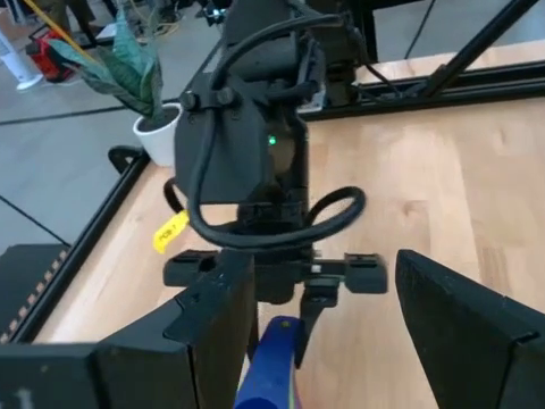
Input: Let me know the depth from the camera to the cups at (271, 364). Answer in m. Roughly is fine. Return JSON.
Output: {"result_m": 0.31}
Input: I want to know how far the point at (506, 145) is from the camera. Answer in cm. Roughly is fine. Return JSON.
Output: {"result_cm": 49}
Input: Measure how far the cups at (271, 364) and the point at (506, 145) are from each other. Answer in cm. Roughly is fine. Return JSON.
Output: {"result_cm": 43}
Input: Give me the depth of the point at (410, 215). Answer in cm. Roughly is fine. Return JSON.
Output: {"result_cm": 46}
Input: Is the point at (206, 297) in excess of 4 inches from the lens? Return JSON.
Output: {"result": false}
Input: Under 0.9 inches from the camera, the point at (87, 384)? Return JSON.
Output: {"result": false}
